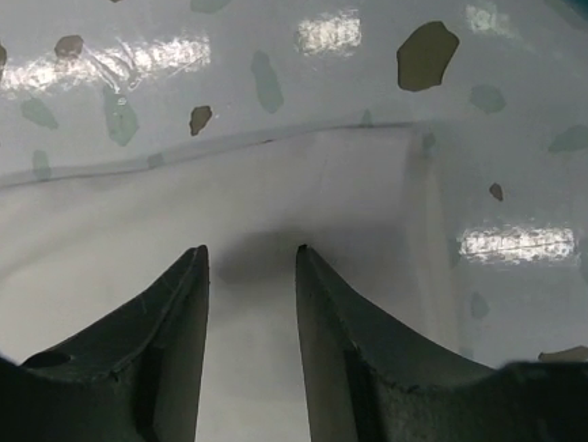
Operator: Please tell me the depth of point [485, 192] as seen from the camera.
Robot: 0.152 m
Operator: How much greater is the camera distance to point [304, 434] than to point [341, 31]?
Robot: 0.043 m
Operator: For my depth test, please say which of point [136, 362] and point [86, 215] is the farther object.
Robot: Point [86, 215]
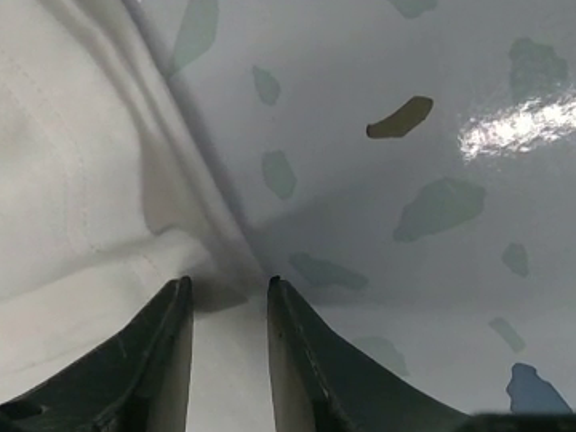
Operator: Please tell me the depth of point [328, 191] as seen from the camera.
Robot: 0.140 m
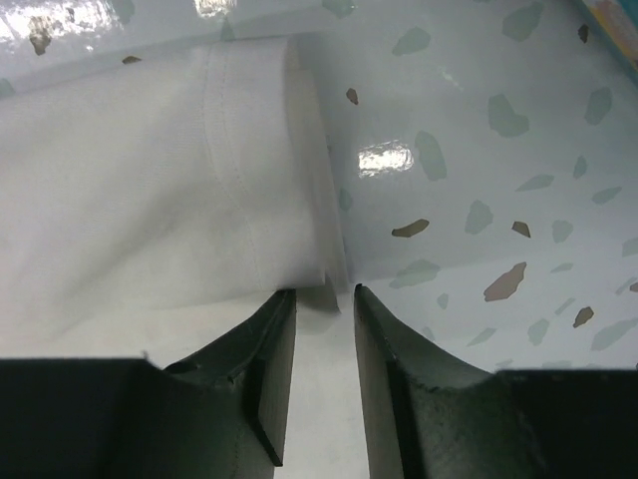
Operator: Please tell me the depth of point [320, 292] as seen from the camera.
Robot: 0.157 m
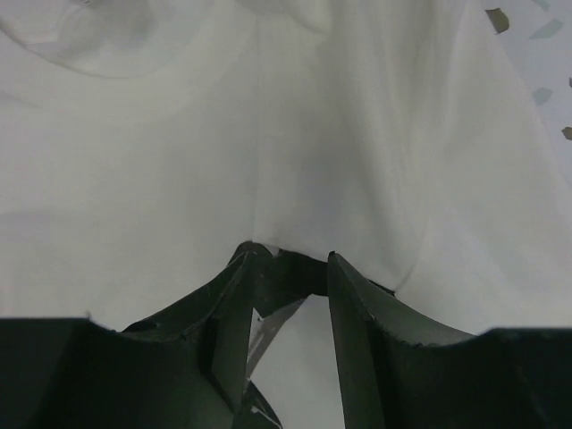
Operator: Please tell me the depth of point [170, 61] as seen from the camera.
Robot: 0.192 m
